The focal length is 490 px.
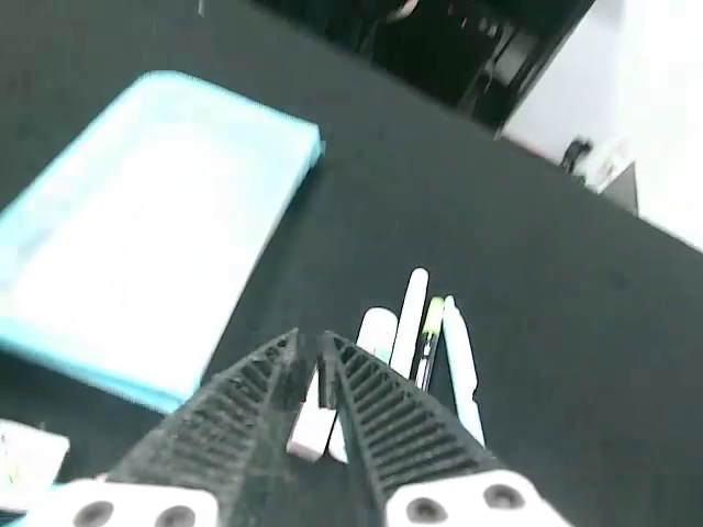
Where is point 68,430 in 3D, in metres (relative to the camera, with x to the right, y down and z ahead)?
(-0.131, 0.075, 0.222)

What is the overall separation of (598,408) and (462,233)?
145mm

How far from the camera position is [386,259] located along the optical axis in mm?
327

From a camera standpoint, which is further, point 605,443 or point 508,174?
point 508,174

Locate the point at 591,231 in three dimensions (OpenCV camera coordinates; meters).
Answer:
(0.190, -0.027, 0.410)

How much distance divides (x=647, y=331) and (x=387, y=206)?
213 millimetres

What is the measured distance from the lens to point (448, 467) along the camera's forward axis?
8.5 centimetres

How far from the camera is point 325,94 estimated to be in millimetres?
402

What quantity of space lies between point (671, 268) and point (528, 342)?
17.8cm

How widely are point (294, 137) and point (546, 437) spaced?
253mm

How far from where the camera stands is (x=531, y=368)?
12.50 inches

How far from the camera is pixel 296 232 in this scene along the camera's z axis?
0.317m

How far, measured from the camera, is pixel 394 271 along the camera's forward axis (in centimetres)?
32.4

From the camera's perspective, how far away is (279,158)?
13.27 inches

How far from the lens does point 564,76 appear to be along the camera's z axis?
1436 mm

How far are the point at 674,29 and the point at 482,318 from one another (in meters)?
1.257

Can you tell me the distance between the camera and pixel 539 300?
34.9cm

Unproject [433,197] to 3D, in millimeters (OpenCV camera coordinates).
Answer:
(55, -50, 373)

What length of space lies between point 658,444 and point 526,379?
95 mm
